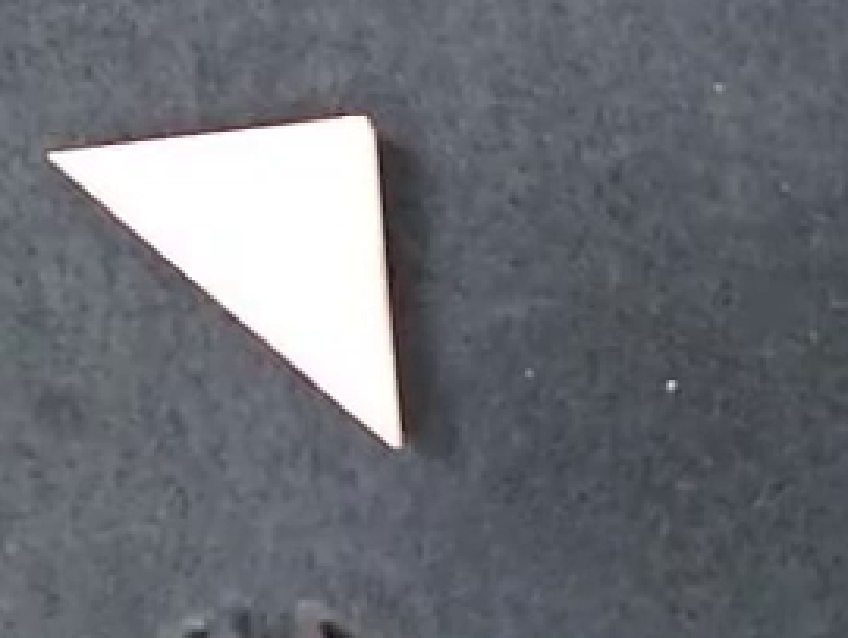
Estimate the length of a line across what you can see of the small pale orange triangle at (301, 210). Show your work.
Physical size ≈ 2.7 cm
Edges: (221, 307), (372, 127)
Size in the image = √((372 - 221)² + (307 - 127)²) = 235 px
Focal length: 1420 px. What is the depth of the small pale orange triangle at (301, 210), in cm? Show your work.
Distance = focal length × physical size / size in the image = 1420 × 2.7 / 235 = 16.3 cm
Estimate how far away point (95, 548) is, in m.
0.164
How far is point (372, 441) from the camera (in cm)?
16.2
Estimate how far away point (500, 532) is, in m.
0.161
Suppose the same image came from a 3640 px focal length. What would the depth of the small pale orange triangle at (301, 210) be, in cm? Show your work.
Distance = focal length × physical size / size in the image = 3640 × 2.7 / 235 = 41.8 cm
